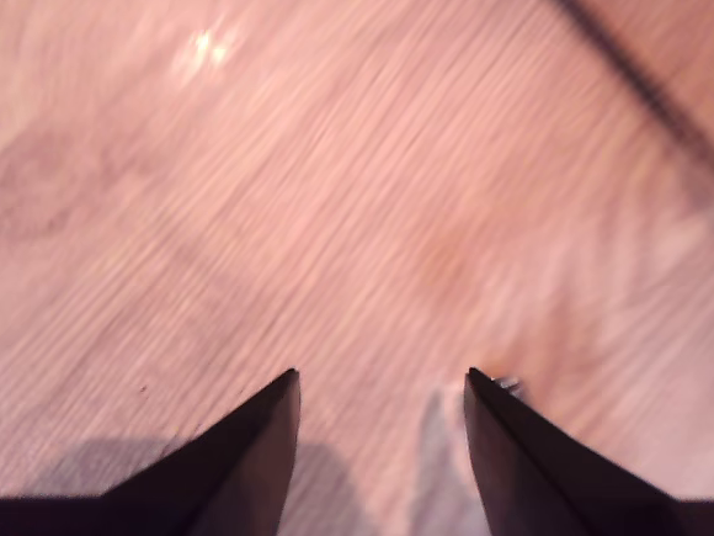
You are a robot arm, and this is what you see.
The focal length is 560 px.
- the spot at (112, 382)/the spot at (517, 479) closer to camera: spot at (517, 479)
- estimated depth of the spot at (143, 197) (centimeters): 14.5
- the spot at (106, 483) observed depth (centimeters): 14.3
